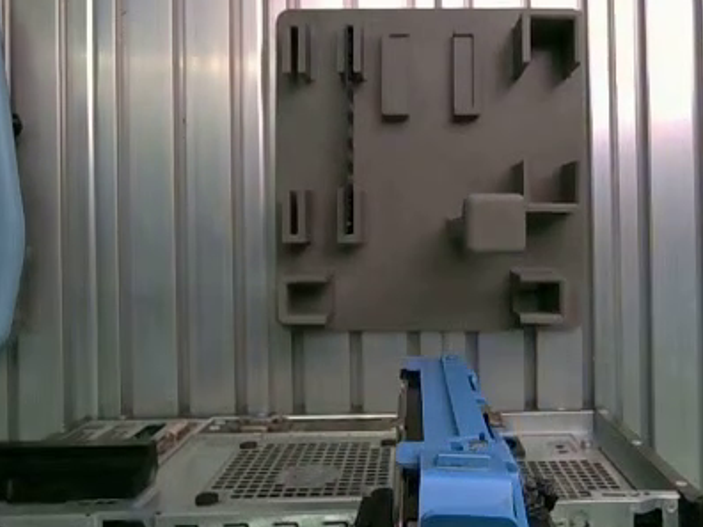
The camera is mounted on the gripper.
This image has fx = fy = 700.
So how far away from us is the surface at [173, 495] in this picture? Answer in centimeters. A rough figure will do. 34cm
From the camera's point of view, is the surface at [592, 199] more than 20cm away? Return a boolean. True
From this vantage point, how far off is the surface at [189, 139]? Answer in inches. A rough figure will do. 19in
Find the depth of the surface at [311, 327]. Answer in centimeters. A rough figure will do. 48cm
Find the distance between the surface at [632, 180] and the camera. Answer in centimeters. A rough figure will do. 46cm
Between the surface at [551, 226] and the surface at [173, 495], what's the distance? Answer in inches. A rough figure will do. 11in
